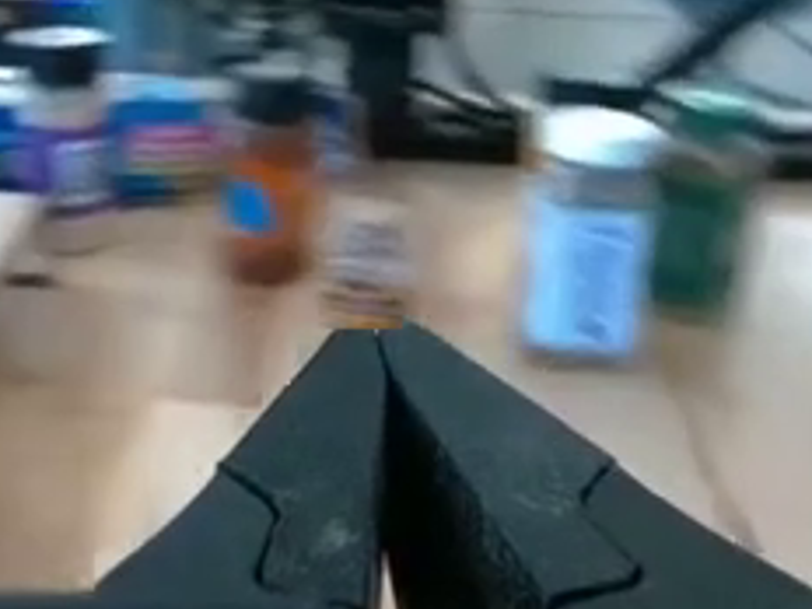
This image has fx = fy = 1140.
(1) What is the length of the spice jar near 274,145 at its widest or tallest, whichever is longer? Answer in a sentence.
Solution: End to end, the spice jar near 274,145 spans about 10.9 centimeters.
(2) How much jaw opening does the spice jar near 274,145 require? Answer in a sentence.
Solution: The width of the spice jar near 274,145 is 4.3 centimeters.
